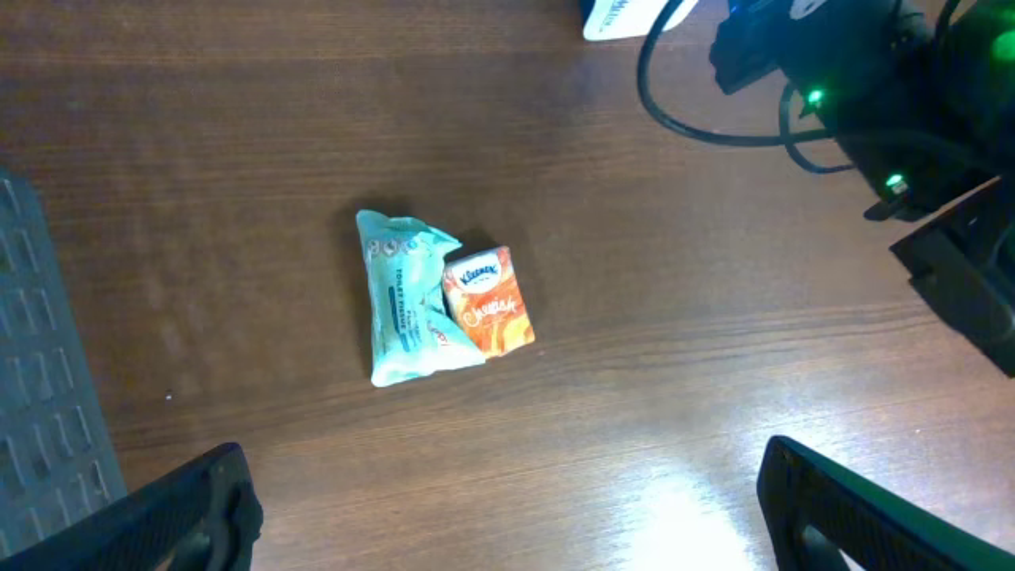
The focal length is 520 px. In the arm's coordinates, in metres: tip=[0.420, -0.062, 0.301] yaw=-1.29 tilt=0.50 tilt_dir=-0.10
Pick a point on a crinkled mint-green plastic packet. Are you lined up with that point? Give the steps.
Crinkled mint-green plastic packet: at (421, 343)
Where the gripper would land: (430, 336)
Error right in the image ≈ -0.006 m
Error up in the image ≈ -0.004 m
Image right, in the arm's axes = (cos(yaw), sin(yaw)) = (cos(-1.29), sin(-1.29)) = (0.277, -0.961)
Image up, in the arm's axes = (-sin(yaw), cos(yaw)) = (0.961, 0.277)
Move = error right × image right + error up × image up = -0.006 × (0.277, -0.961) + (-0.004) × (0.961, 0.277) = (-0.006, 0.005) m
Target = tip + move = (0.420, -0.062) + (-0.006, 0.005) = (0.414, -0.057) m
Length of the move = √((-0.006)² + 0.005²) = 0.008 m
Lined up (within 0.02 m)? 0.008 < 0.02, so yes
